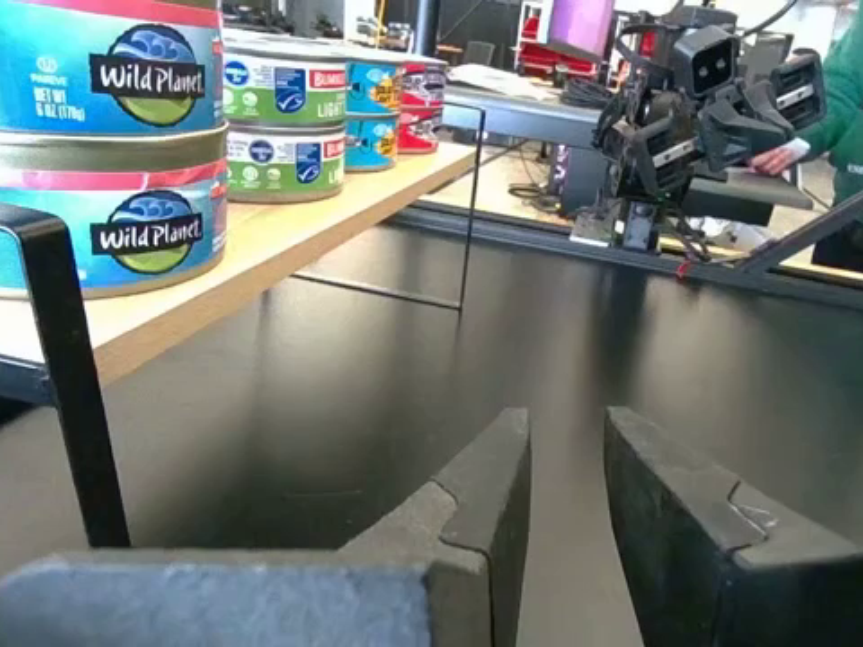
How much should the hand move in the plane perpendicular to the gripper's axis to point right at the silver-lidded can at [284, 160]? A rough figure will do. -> 11 cm left; 4 cm up.
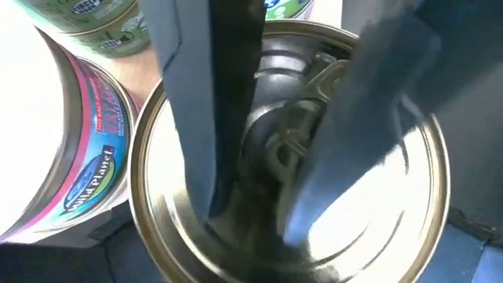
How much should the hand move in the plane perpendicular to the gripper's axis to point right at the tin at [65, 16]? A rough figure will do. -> 10 cm left; 7 cm up.
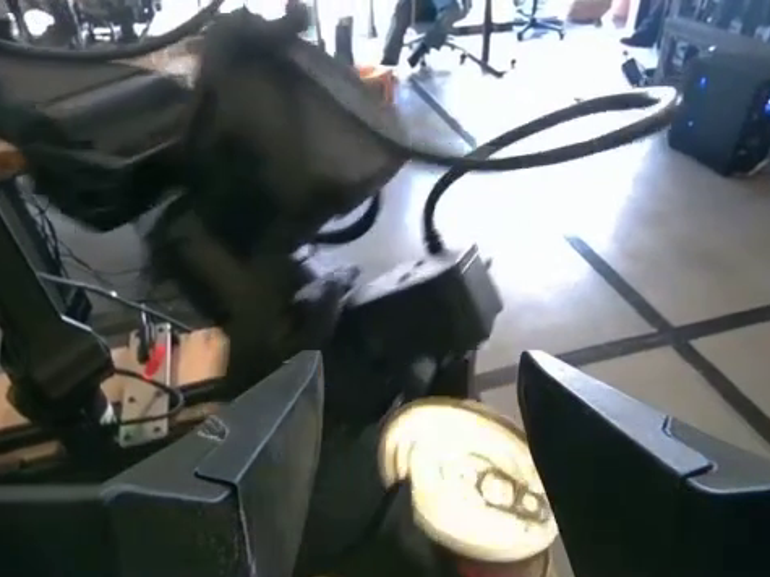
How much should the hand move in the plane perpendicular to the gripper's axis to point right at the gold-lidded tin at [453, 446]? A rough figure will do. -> 2 cm right; 10 cm down.
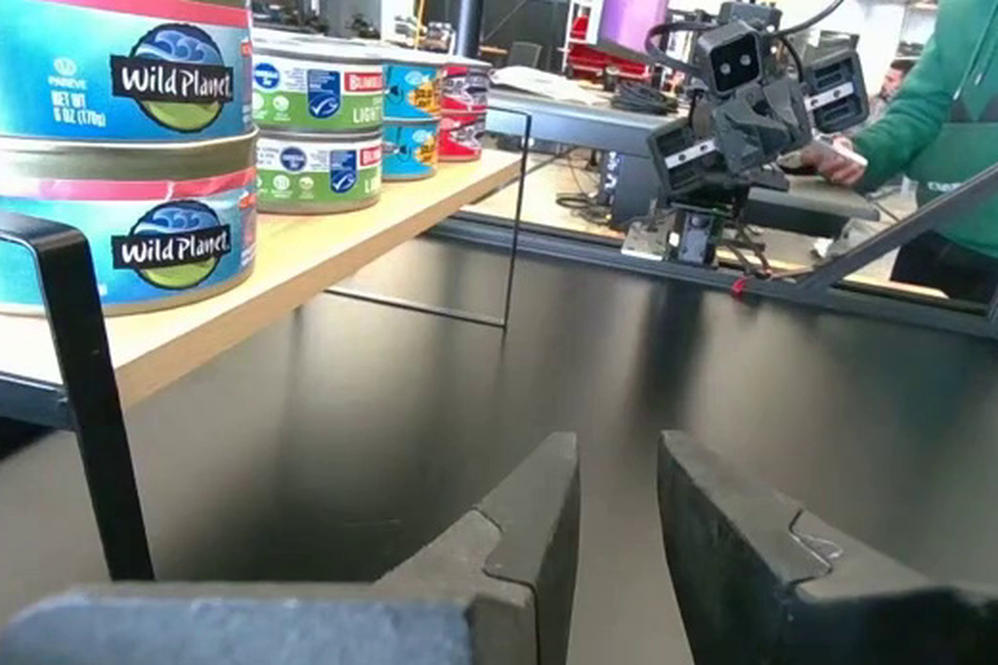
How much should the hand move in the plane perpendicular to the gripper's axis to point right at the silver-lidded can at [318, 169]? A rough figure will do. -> 11 cm left; 4 cm up.
